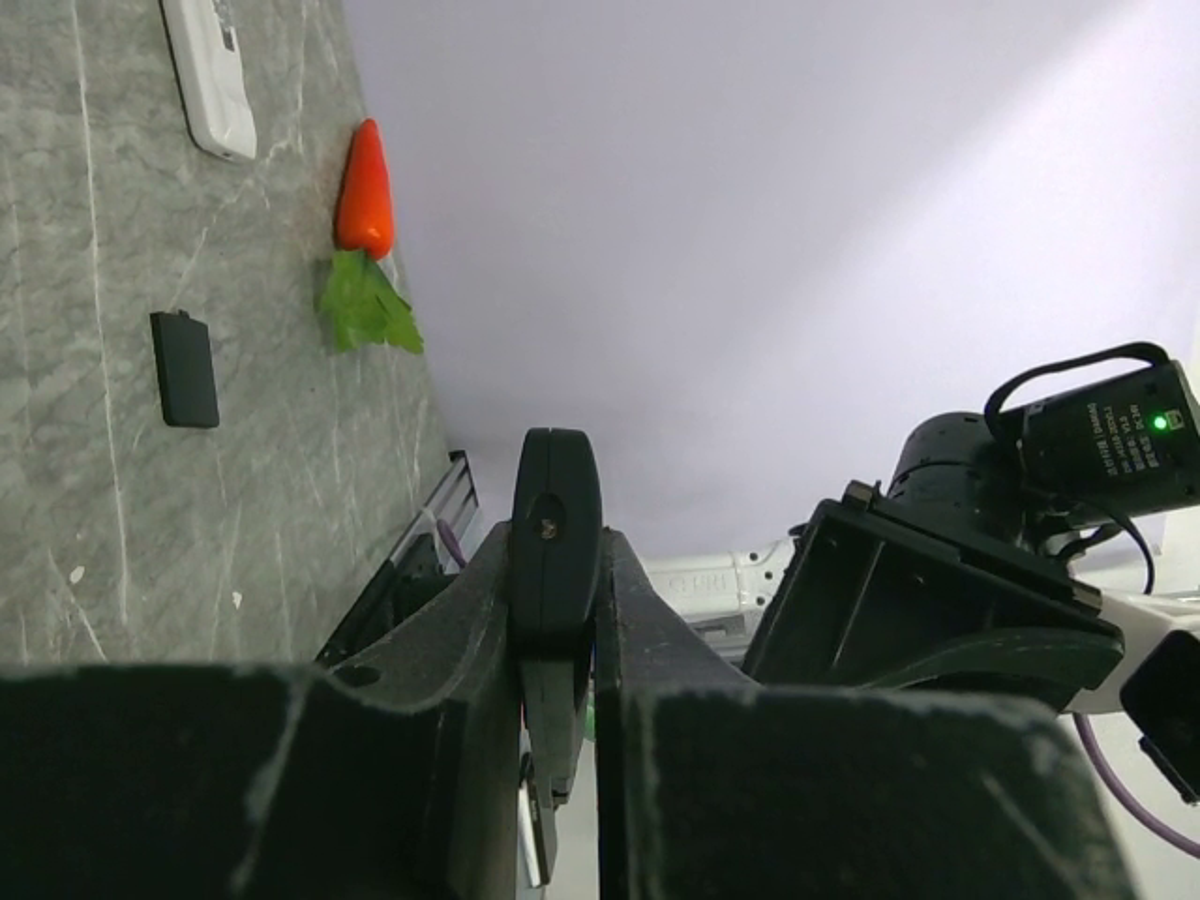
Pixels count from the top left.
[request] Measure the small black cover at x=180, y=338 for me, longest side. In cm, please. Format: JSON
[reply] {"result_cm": 5.8}
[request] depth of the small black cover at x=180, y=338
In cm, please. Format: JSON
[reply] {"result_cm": 36.8}
